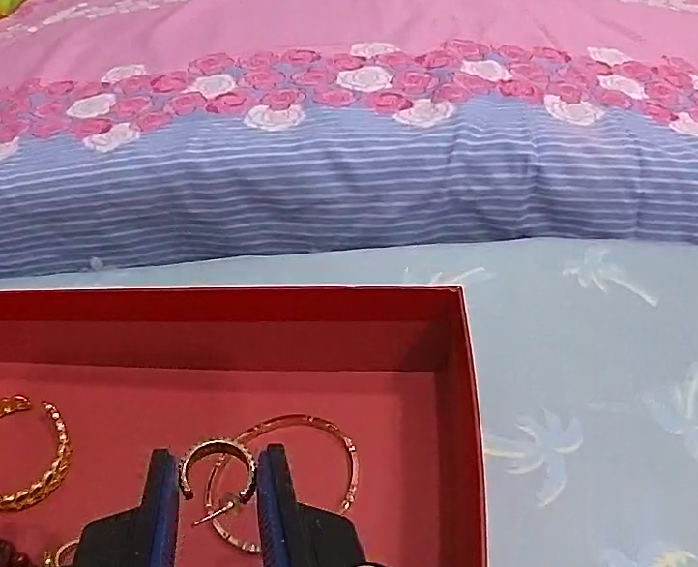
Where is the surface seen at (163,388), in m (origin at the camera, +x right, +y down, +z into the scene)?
(-0.081, 0.046, 0.253)

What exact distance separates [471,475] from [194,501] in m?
0.106

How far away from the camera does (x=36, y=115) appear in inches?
15.50

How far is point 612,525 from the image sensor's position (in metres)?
0.199

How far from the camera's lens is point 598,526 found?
19.9 centimetres

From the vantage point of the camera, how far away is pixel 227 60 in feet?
1.435

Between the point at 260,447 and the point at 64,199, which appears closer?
the point at 260,447

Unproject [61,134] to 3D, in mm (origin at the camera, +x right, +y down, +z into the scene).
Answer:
(-192, -106, 368)

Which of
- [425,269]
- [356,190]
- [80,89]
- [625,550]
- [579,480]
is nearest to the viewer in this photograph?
[625,550]

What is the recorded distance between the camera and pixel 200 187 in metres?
0.339

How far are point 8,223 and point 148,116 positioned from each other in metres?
0.119

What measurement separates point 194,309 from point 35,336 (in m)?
0.085

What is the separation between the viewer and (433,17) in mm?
491

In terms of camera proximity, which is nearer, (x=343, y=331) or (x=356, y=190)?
(x=343, y=331)

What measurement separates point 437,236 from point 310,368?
134 millimetres

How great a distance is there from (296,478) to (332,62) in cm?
31.0

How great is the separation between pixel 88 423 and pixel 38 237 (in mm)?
169

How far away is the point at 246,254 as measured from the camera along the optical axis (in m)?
0.358

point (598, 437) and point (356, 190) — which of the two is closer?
point (598, 437)

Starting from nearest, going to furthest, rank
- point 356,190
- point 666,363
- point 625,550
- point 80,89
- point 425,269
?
point 625,550 → point 666,363 → point 425,269 → point 356,190 → point 80,89

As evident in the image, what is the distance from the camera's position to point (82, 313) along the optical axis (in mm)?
240

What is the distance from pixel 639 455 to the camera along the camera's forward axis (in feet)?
0.721

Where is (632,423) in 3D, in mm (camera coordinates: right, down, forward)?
(123, 56, 231)
